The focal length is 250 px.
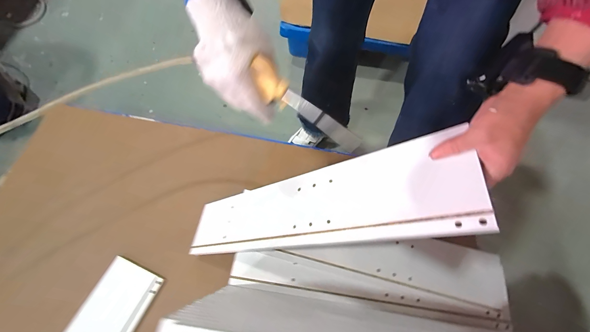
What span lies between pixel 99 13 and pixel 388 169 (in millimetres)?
1351

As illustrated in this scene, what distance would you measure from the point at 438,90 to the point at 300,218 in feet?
0.856

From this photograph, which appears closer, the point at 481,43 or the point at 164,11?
the point at 481,43

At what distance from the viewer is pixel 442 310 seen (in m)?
0.495

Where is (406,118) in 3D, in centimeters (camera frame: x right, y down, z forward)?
(17.5, -7.5, 39.8)

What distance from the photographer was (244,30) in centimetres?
26.8

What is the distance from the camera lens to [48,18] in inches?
41.10

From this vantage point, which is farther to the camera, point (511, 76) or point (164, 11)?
point (164, 11)

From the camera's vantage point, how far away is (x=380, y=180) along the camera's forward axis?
13.13 inches

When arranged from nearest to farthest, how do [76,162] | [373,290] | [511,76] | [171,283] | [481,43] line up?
1. [511,76]
2. [481,43]
3. [373,290]
4. [171,283]
5. [76,162]

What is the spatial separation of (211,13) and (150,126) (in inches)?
22.93

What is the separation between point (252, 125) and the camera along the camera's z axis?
92.9 centimetres

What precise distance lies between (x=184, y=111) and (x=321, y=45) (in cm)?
61.3

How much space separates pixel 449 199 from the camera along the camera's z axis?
26.6 centimetres

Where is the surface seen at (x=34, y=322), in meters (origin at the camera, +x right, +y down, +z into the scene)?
(-0.518, 0.311, 0.505)

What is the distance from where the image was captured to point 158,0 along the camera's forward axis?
3.467 ft

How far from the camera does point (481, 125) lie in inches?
10.00

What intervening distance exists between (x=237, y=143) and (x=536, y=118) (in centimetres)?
62.5

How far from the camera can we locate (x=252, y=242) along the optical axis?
439mm

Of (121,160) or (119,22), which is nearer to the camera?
(121,160)

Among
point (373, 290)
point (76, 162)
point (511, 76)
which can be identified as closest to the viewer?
point (511, 76)

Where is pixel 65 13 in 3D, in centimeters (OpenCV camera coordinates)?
(-95.6, -63.4, 105.7)

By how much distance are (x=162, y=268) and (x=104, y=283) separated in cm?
11.8
